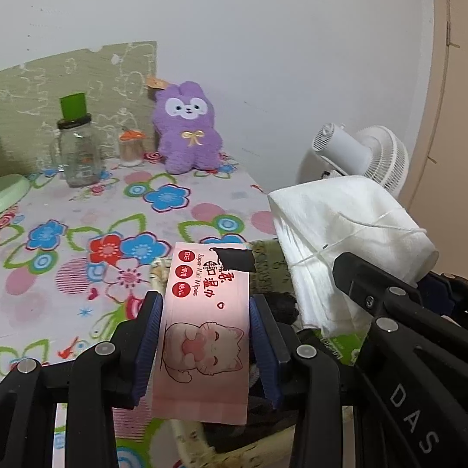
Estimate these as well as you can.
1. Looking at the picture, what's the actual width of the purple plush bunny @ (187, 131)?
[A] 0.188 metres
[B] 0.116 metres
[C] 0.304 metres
B
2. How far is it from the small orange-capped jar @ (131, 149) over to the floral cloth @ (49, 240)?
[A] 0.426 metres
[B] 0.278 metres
B
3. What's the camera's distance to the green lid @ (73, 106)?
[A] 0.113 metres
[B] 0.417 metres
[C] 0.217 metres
B
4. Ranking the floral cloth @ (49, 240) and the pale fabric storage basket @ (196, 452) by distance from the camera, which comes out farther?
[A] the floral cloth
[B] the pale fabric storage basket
A
